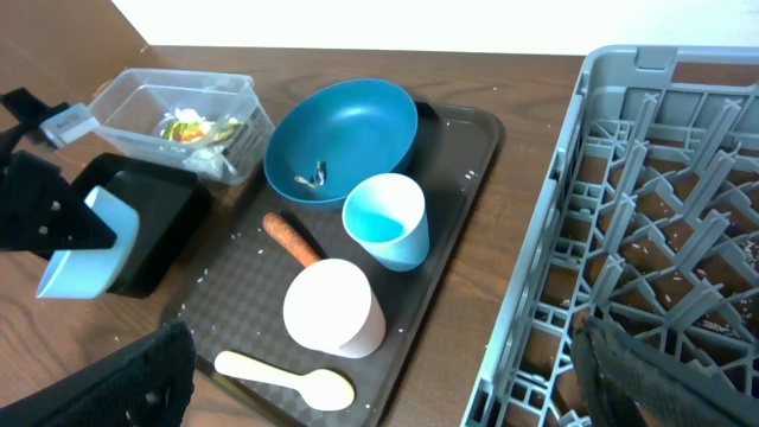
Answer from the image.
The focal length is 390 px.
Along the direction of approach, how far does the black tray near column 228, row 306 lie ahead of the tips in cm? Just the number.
28.6

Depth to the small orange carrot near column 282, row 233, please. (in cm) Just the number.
44.9

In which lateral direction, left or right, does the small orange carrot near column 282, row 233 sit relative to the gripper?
left

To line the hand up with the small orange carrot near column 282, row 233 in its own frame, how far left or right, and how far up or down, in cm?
left by 11.1, then down by 13.8

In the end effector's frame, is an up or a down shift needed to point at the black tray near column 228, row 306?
down

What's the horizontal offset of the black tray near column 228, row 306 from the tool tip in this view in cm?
left by 17.3

